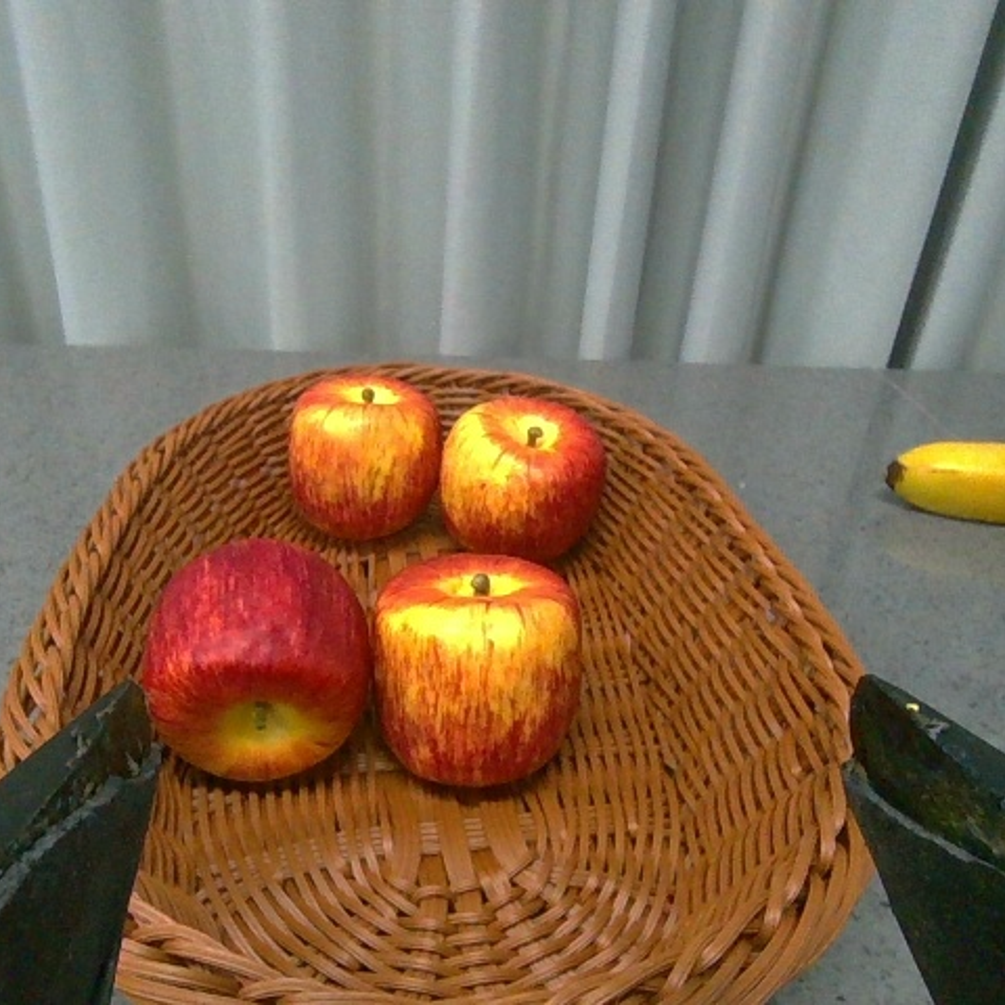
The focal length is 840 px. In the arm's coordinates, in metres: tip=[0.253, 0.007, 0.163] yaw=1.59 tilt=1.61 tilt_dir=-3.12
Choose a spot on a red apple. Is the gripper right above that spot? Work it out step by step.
Red apple: pixel (365, 434)
Spot straight below the gripper: below the image
Error right in the image ≈ -0.025 m
Error up in the image ≈ 0.252 m
Image right, in the arm's axes = (cos(yaw), sin(yaw)) = (cos(1.59), sin(1.59)) = (-0.019, 1.000)
Image up, in the arm's axes = (-sin(yaw), cos(yaw)) = (-1.000, -0.019)
Move = error right × image right + error up × image up = -0.025 × (-0.019, 1.000) + 0.252 × (-1.000, -0.019) = (-0.252, -0.030) m
Goal = tip + move = (0.253, 0.007) + (-0.252, -0.030) = (0.001, -0.023) m
Distance to move = √((-0.252)² + (-0.030)²) = 0.254 m
Lined up (within 0.02 m)? 0.254 ≥ 0.02, so no
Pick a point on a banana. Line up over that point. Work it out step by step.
Banana: pixel (999, 482)
Spot straight below the gripper: below the image
Error right in the image ≈ 0.301 m
Error up in the image ≈ 0.305 m
Image right, in the arm's axes = (cos(yaw), sin(yaw)) = (cos(1.59), sin(1.59)) = (-0.019, 1.000)
Image up, in the arm's axes = (-sin(yaw), cos(yaw)) = (-1.000, -0.019)
Move = error right × image right + error up × image up = 0.301 × (-0.019, 1.000) + 0.305 × (-1.000, -0.019) = (-0.311, 0.295) m
Goal = tip + move = (0.253, 0.007) + (-0.311, 0.295) = (-0.058, 0.302) m
Distance to move = √((-0.311)² + 0.295²) = 0.429 m
Lined up to begin with (within 0.02 m)? 0.429 ≥ 0.02, so no
